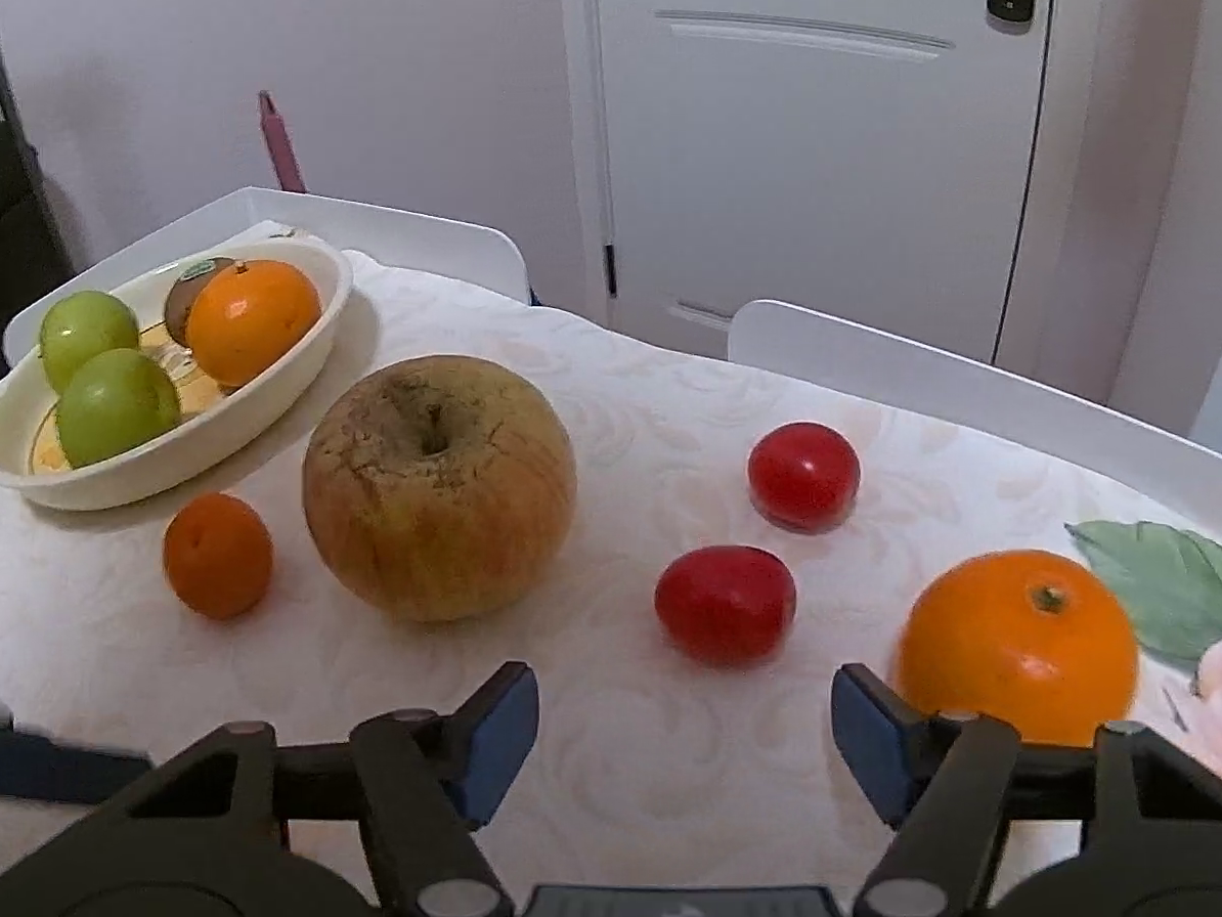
Can I get the width of the red fruit at pixel [802, 467] (mm)?
Answer:
33 mm.
What's the camera depth reading for the green apple at pixel [120, 397] (mm)?
Answer:
217 mm.
